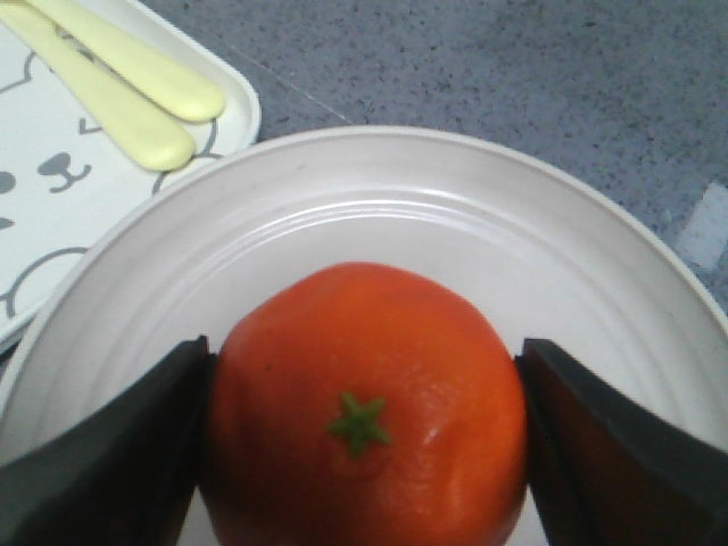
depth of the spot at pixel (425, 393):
3.5 in
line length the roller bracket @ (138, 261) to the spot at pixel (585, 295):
no roller bracket in this image
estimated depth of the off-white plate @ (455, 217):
7.4 in
